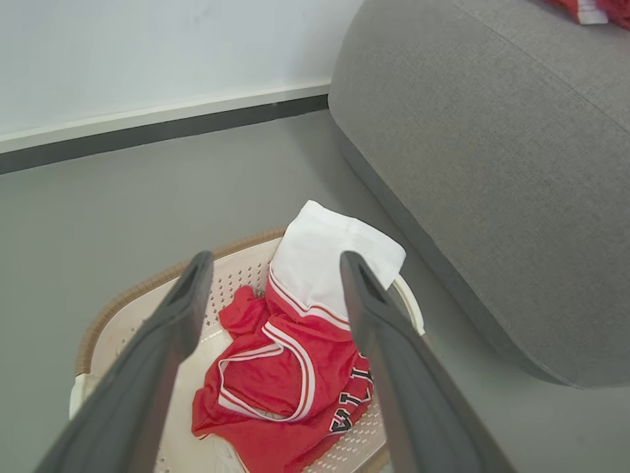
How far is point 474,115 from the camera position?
364 millimetres

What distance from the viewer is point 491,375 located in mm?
483

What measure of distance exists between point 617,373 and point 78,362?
0.501 m

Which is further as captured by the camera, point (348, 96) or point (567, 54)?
point (348, 96)

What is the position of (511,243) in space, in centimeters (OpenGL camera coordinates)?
(20.9, -0.8, -36.2)

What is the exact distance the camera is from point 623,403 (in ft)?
1.664

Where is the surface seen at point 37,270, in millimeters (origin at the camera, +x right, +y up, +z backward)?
(-391, -47, -397)

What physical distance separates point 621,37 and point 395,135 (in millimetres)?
233

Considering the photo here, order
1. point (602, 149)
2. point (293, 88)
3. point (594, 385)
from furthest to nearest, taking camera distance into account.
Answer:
point (293, 88) → point (594, 385) → point (602, 149)

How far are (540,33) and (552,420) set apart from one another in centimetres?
49.5

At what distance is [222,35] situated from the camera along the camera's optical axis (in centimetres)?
50.1

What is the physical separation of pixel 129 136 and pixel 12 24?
215 mm

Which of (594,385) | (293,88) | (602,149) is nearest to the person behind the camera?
(602,149)

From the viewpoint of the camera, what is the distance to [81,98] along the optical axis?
45.1 cm

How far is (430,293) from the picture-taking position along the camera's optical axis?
536 millimetres

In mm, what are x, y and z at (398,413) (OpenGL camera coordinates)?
(18, -39, -70)

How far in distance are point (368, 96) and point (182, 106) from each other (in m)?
0.319

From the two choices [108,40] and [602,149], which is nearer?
[602,149]

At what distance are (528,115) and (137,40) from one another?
1.658ft

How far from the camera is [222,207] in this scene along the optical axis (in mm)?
535

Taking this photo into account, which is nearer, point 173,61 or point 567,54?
point 567,54

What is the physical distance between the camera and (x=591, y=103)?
306mm

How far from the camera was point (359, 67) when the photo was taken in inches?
18.67
